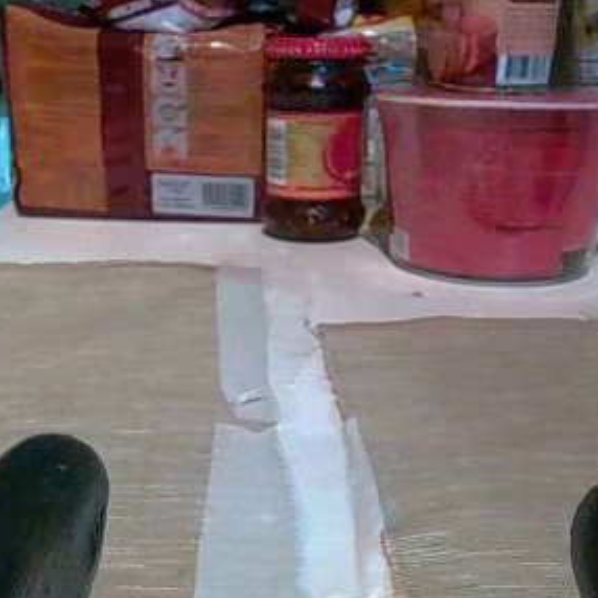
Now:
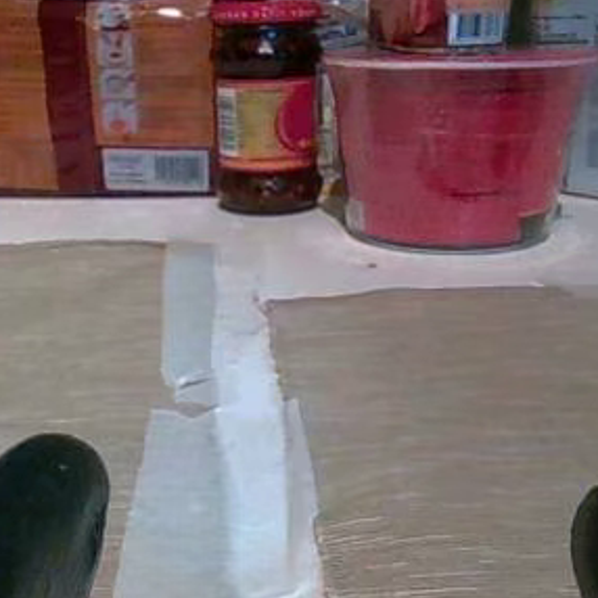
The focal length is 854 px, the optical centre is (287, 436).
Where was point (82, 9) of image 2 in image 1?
[140, 40]
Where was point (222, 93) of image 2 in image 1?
[273, 123]
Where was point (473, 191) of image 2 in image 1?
[518, 225]
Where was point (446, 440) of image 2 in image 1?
[502, 461]
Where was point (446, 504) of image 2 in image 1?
[506, 522]
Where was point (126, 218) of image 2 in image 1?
[175, 241]
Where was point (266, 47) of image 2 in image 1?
[317, 81]
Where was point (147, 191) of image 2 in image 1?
[194, 215]
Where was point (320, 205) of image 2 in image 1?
[362, 235]
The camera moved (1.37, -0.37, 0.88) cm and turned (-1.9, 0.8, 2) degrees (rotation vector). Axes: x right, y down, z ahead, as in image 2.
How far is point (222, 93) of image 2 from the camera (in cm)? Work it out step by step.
In image 1: (273, 123)
Lens distortion: small
Without the rotation = (273, 123) rotated by (1.9, -0.8, -2) degrees = (249, 91)
Parallax in x = 249 - 222 = 27 px
Pixels from centre = 249 - 287 = -38 px
Depth = (focal length · move right - pixels from centre · move ahead) / parallax = (854 · 1.37 - (-38) · 0.88) / 27 = (1169.98 - (-33.44)) / 27 = 1203.42 / 27 = 44.6 cm
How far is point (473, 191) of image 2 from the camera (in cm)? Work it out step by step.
In image 1: (518, 225)
Lens distortion: small
Without the rotation = (518, 225) rotated by (1.9, -0.8, -2) degrees = (499, 188)
Parallax in x = 499 - 473 = 26 px
Pixels from centre = 499 - 287 = 212 px
Depth = (focal length · move right - pixels from centre · move ahead) / parallax = (854 · 1.37 - 212 · 0.88) / 26 = (1169.98 - 186.56) / 26 = 983.42 / 26 = 37.8 cm
